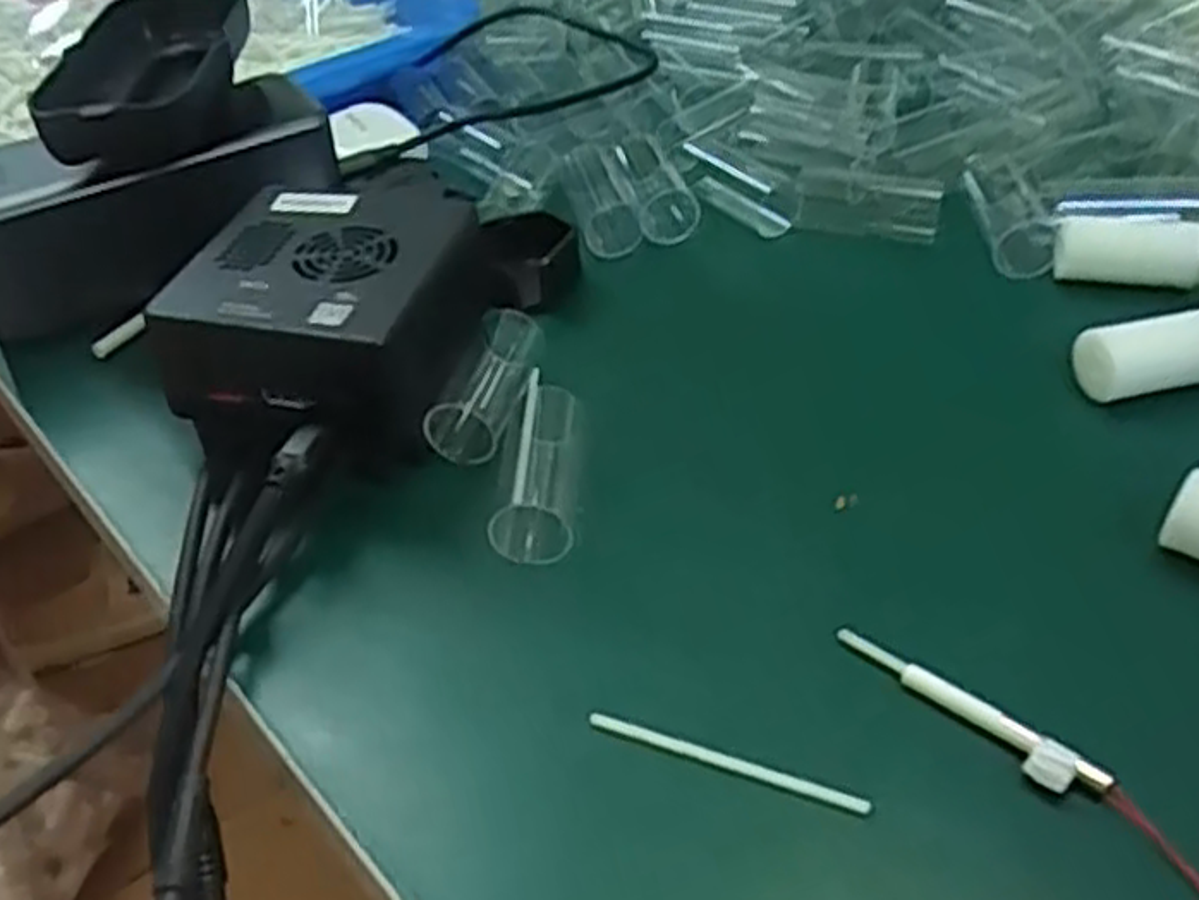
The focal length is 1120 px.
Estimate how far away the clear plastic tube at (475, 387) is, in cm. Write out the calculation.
Edge pixels: (521, 312), (446, 461)
Actual span ≈ 5.0 cm
Apparent span = √((521 - 446)² + (461 - 312)²) = 167 px
Distance from the camera = focal length × actual span / apparent span = 1120 × 5.0 / 167 = 33.5 cm
